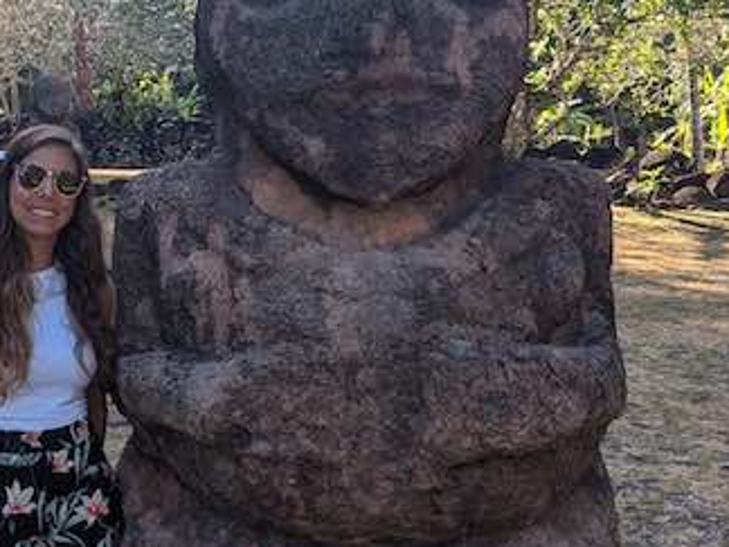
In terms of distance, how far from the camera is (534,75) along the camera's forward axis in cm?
1666

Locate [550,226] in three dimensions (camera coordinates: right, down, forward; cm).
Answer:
(40, -10, 309)

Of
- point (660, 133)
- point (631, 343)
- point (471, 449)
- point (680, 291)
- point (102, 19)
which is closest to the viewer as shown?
point (471, 449)

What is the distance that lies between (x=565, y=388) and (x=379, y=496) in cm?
44

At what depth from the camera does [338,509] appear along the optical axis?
2853mm

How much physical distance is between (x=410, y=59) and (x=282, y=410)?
78cm

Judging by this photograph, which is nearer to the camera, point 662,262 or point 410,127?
point 410,127

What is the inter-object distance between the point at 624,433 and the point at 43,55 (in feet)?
87.8

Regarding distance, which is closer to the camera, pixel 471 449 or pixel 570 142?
pixel 471 449

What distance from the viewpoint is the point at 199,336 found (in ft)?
9.69

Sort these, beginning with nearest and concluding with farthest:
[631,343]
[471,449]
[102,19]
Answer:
[471,449], [631,343], [102,19]

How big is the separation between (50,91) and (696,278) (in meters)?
11.2

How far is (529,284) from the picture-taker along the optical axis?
3032 mm

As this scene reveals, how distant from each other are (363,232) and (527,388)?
48 centimetres

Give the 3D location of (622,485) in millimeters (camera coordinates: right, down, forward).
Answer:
(1119, 932, 6237)

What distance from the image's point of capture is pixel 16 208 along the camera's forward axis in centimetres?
288

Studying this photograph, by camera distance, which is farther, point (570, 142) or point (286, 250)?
point (570, 142)

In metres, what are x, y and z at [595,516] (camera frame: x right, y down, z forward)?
(0.49, 0.53, 3.07)

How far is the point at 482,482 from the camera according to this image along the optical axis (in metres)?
2.87

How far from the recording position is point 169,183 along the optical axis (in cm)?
308

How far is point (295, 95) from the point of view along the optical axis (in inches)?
115

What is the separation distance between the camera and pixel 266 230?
117 inches

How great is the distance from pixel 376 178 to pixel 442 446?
0.57 m
